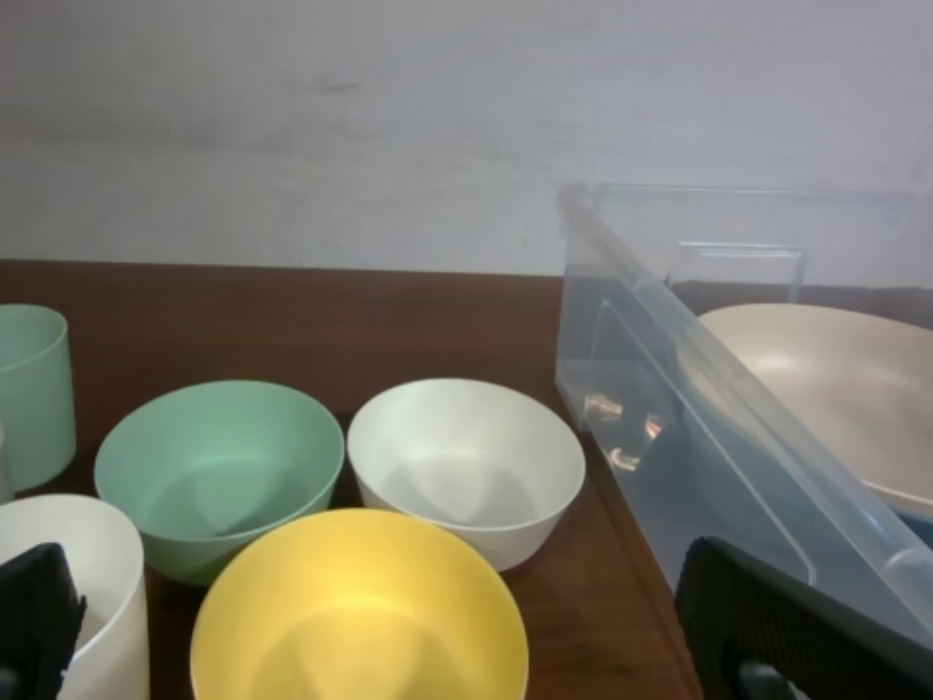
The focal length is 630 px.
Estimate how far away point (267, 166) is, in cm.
57.6
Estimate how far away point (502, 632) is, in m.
0.24
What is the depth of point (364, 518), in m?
0.27
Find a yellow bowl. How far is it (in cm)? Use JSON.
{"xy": [358, 611], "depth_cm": 28.3}
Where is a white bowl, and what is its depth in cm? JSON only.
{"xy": [467, 457], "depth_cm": 37.8}
